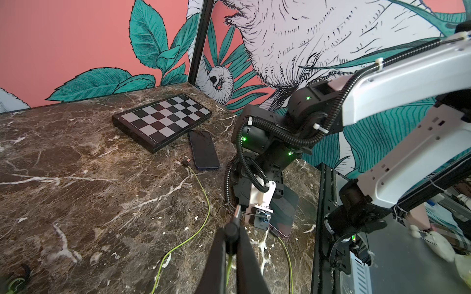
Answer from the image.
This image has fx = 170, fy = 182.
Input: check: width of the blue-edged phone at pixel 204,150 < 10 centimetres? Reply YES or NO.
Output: YES
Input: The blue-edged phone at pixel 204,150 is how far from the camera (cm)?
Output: 49.1 centimetres
